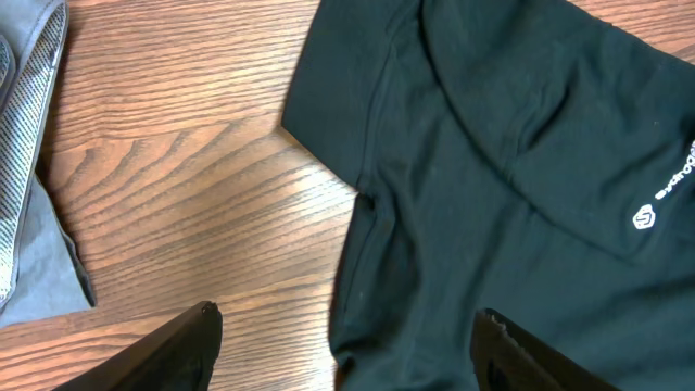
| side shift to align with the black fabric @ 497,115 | 11.4 centimeters to the right. |
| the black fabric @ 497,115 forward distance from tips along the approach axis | 19.9 centimeters. |
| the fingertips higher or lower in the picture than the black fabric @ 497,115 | Lower. |
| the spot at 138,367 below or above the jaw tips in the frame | Below. |
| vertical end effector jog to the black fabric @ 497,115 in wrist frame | 0.9 centimeters up. |
